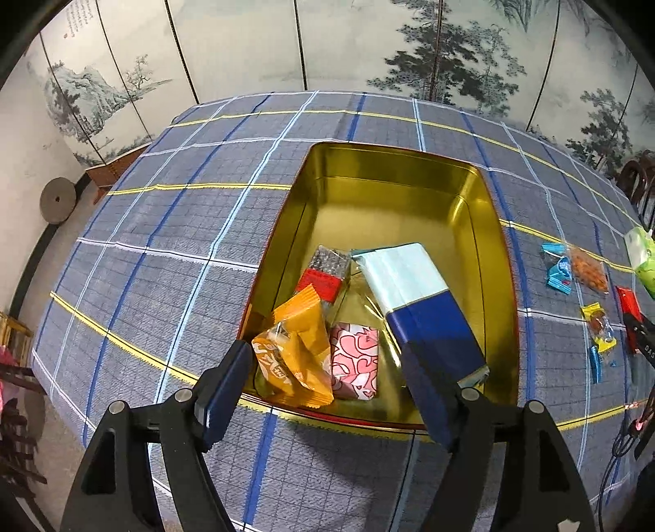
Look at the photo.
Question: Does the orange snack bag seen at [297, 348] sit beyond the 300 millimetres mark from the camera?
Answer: No.

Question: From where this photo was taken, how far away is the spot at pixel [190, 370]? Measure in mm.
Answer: 175

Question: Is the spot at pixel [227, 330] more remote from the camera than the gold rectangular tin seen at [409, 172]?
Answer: No.

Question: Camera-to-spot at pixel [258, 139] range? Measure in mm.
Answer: 330

